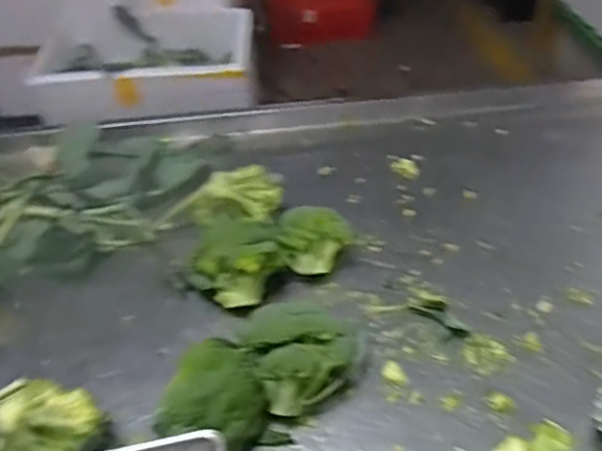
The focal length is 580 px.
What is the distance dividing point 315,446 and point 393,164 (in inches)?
19.01

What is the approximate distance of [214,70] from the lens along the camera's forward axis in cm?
161.6

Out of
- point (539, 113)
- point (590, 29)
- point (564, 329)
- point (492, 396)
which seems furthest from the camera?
point (590, 29)

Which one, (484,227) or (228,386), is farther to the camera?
(484,227)

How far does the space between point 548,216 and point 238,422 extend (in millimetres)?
533

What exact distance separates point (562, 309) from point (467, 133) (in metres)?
0.39

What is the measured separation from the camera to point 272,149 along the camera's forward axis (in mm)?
1000

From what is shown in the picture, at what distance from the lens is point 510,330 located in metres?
0.69

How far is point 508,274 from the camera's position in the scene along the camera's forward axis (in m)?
0.77

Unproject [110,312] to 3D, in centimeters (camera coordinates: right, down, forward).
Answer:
(-24.0, 11.2, 75.9)

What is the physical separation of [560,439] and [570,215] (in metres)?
0.37

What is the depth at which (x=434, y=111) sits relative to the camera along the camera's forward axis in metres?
1.07

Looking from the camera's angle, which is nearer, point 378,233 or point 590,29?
point 378,233

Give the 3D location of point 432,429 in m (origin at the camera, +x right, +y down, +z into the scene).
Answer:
(0.145, 0.224, 0.611)

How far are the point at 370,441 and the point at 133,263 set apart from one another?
1.324ft

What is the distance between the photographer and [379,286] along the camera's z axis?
77.3 centimetres

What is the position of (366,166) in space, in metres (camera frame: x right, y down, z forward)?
(0.108, -0.092, 0.932)

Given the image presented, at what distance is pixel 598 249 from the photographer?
79.0cm

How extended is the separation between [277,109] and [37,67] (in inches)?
40.98

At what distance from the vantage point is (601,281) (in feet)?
2.52

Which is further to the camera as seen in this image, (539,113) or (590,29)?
(590,29)

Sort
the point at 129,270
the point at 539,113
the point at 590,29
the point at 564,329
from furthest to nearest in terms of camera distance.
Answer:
the point at 590,29, the point at 539,113, the point at 129,270, the point at 564,329

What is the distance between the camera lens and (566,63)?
226.3 centimetres
